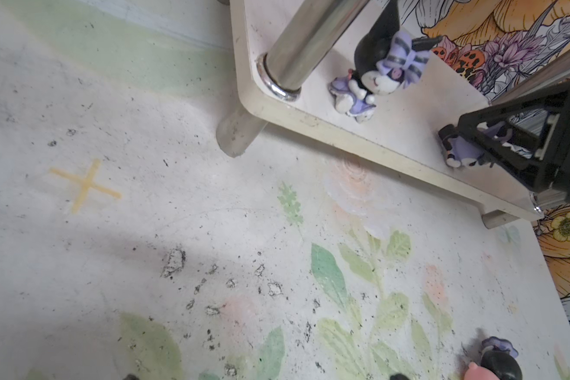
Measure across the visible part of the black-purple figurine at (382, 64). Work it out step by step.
Actual size ≈ 3.8 cm
Endpoints: (357, 46), (410, 84)
Apparent size = √((410 - 357)² + (84 - 46)²) = 65 px
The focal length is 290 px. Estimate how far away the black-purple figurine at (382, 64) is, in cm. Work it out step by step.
Depth = focal length · actual size / apparent size = 290 · 3.8 / 65 = 17.0 cm
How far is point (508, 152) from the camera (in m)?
0.223
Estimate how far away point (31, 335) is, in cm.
12.2
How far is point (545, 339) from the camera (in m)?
0.448
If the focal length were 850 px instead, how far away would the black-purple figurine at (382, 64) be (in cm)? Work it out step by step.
Depth = focal length · actual size / apparent size = 850 · 3.8 / 65 = 49.7 cm
